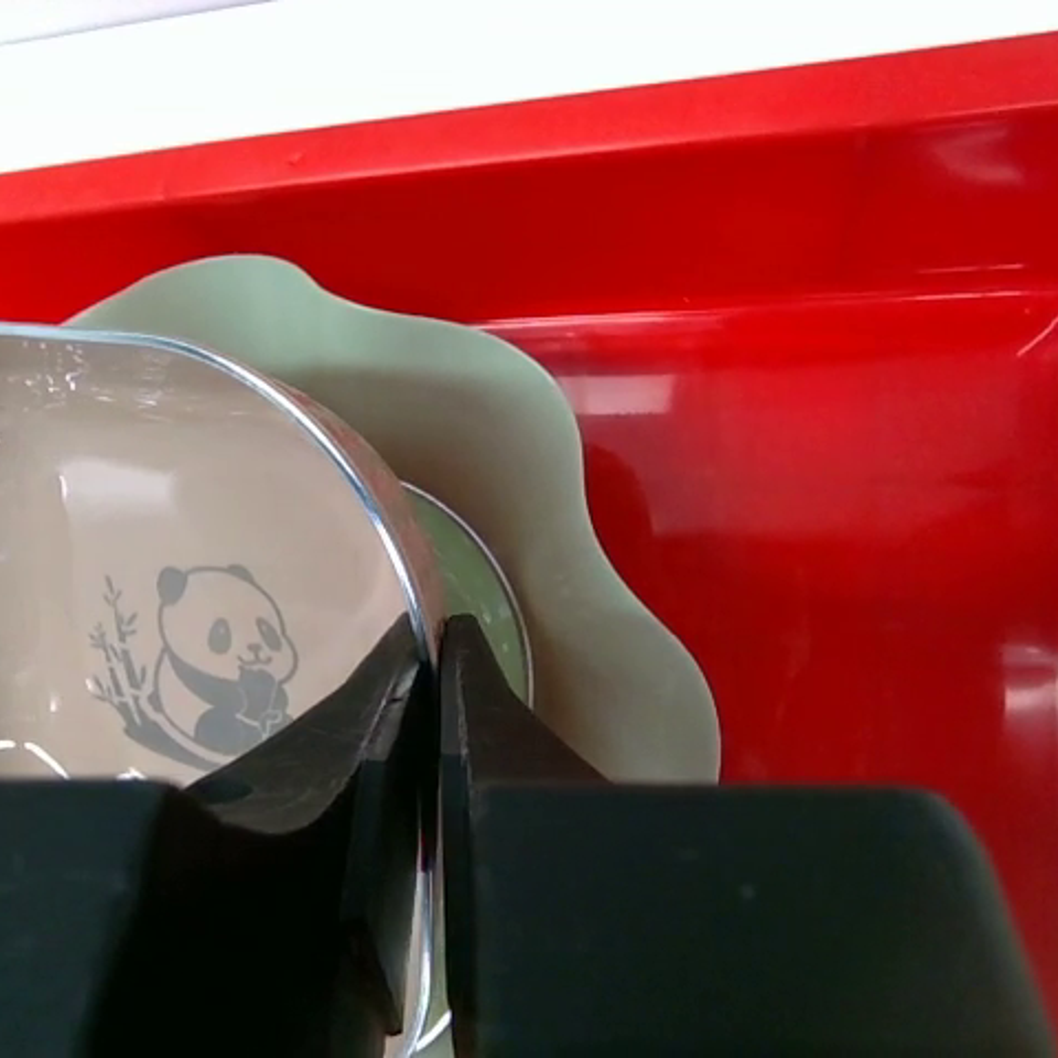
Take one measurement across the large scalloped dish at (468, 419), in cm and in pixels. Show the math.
True span: about 14.0 cm
Edge pixels: (206, 260), (704, 681)
Span in pixels = sqrt((704 - 206)^2 + (681 - 260)^2) = 652 px
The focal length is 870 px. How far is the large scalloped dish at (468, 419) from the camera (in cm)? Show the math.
Distance = focal length * true span / span in pixels = 870 * 14.0 / 652 = 18.7 cm
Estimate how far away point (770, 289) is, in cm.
21.0
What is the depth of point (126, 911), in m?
0.03
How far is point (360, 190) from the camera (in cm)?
17.7
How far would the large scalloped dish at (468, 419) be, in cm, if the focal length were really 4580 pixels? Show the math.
Distance = focal length * true span / span in pixels = 4580 * 14.0 / 652 = 98.3 cm
